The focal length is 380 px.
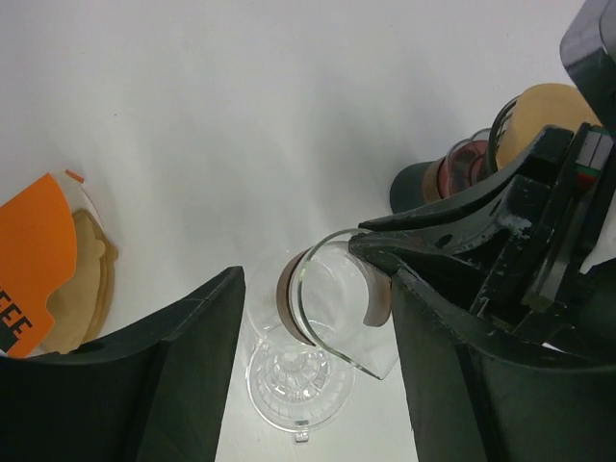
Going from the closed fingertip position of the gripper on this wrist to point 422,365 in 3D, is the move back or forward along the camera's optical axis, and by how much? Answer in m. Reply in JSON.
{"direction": "back", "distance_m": 0.044}

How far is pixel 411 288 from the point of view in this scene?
0.393 ft

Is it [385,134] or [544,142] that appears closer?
[544,142]

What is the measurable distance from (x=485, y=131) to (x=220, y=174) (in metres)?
0.287

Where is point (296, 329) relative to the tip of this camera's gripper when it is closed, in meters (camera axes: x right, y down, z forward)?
(-0.011, 0.040, 0.079)

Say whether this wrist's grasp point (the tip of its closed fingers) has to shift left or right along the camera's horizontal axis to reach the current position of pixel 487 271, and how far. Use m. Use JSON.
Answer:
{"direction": "right", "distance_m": 0.074}

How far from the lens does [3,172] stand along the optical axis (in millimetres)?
400

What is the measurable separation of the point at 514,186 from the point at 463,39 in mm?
487

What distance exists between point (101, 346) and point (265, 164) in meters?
0.393

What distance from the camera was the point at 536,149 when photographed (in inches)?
5.32

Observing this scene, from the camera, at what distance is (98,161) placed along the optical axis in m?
0.419

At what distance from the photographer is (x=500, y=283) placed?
0.143 m

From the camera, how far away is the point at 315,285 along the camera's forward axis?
0.234m

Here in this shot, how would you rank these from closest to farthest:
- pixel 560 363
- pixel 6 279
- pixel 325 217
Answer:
pixel 560 363 → pixel 6 279 → pixel 325 217

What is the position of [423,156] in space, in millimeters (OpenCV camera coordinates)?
(146, -99, 492)

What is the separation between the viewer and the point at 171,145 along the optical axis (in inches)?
17.12

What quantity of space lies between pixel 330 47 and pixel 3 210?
40.3 cm

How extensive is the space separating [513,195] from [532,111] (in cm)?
19.0

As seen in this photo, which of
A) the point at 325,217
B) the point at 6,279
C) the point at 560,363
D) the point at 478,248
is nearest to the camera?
the point at 560,363

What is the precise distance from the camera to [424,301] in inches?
4.18

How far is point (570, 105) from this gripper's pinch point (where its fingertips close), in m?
0.258

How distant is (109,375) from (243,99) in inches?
17.37

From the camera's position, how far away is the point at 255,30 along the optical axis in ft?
1.526

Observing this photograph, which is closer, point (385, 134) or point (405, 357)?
point (405, 357)

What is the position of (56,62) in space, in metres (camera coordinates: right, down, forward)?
(-0.290, -0.191, 0.419)

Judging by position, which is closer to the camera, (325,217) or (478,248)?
(478,248)

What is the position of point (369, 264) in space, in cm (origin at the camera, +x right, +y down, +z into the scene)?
(3.4, 2.0, 22.9)
